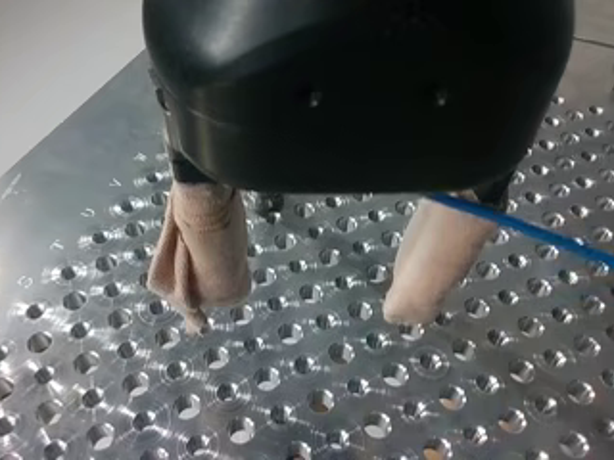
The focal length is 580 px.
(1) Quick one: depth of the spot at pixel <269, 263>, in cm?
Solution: around 23.2cm
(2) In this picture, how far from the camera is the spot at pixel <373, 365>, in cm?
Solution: around 20.3cm
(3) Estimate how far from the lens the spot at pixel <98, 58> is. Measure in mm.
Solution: around 332mm
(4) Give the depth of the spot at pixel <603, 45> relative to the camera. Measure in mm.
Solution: around 355mm
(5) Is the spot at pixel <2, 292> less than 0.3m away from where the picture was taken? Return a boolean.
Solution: true
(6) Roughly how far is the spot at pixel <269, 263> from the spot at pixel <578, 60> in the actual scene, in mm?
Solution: around 232mm
